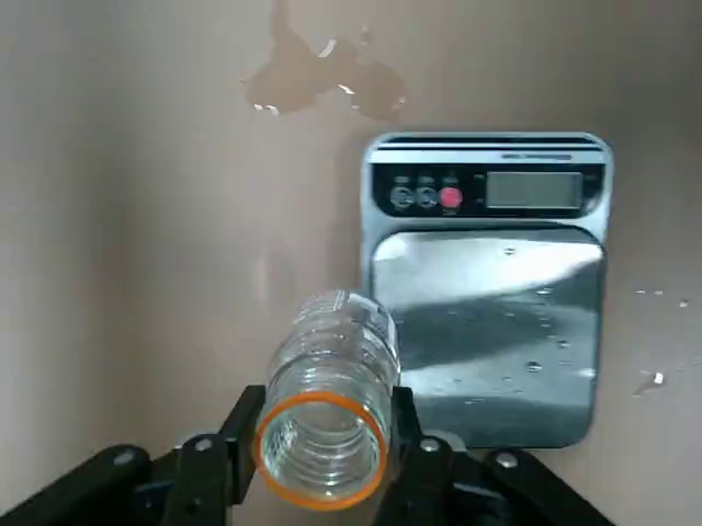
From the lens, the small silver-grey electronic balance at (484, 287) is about 261 millimetres away.
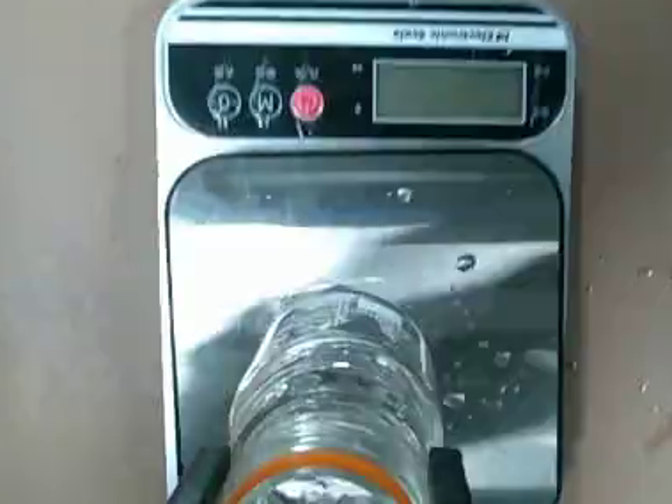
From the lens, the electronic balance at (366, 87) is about 238 millimetres away.
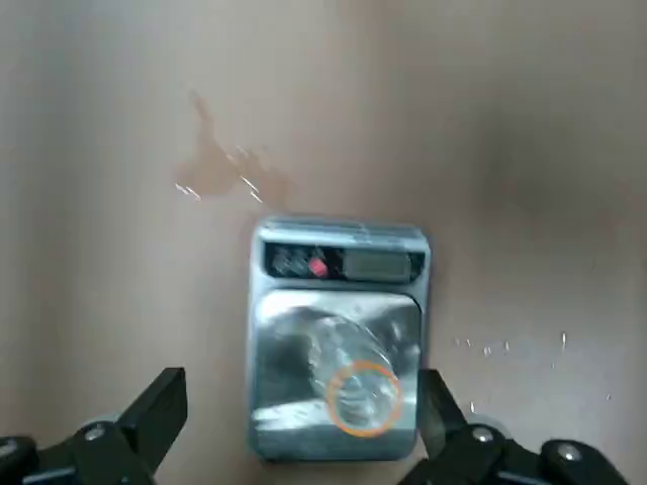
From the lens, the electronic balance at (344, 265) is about 337 millimetres away.
